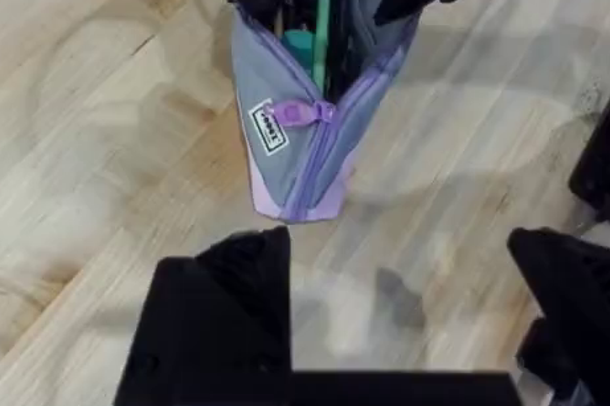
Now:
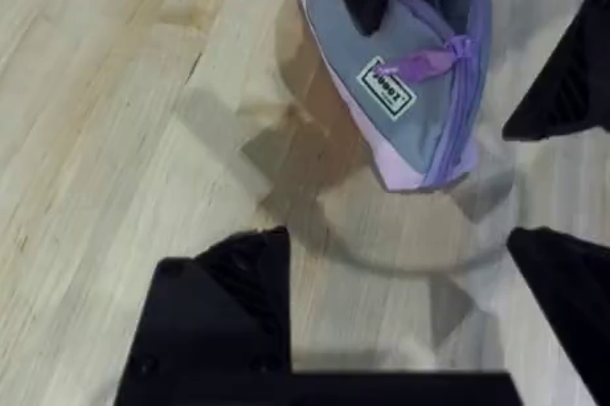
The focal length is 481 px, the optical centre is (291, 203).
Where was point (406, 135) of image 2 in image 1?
[273, 172]
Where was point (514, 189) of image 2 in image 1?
[360, 248]
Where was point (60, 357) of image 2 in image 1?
out of view
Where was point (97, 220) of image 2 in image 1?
[4, 147]
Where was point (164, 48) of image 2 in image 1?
[123, 18]
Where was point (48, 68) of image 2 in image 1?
out of view
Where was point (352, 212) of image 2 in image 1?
[220, 218]
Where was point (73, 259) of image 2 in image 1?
out of view
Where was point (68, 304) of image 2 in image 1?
out of view
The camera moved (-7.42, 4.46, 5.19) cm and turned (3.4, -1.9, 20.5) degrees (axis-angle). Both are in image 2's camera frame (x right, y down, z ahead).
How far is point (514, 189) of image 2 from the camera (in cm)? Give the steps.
Match in image 1: (360, 248)
Lens distortion: small
With the camera's turn undone = (360, 248) rotated by (-3.4, 1.9, -20.5) degrees = (393, 246)
Parallax in x = 393 - 514 = -121 px
Pixels from centre = 393 - 291 = 102 px
Depth = (focal length · move right - pixels from centre · move ahead) / parallax = (481 · (-7.42) - 102 · 5.19) / (-121) = (-3569.02 - 529.38) / (-121) = -4098.4 / (-121) = 33.9 cm
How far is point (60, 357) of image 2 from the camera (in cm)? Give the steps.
Match in image 1: out of view, so can't triangulate
Depth ≈ 29.2 cm
